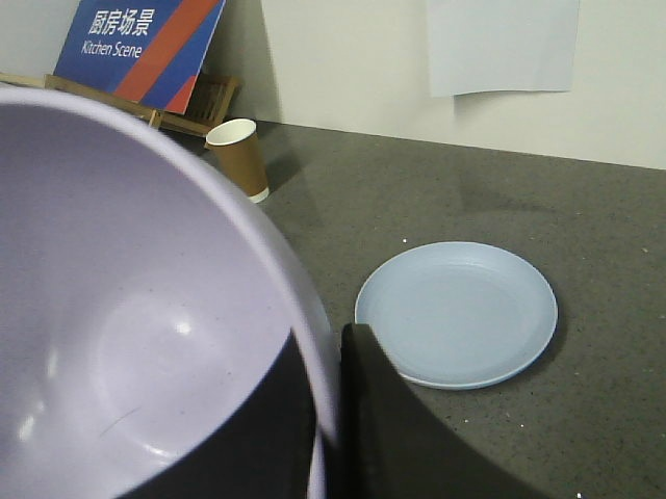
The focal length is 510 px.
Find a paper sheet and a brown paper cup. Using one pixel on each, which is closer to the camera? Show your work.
Paper sheet: at (501, 44), depth ≈ 76.4 cm
Brown paper cup: at (239, 158), depth ≈ 85.6 cm
Compare the depths: 76.4 < 85.6
Closer to the camera: paper sheet
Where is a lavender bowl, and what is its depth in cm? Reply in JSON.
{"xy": [126, 313], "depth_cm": 16.2}
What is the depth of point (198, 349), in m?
0.159
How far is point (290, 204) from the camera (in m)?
0.895
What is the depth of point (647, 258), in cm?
62.3
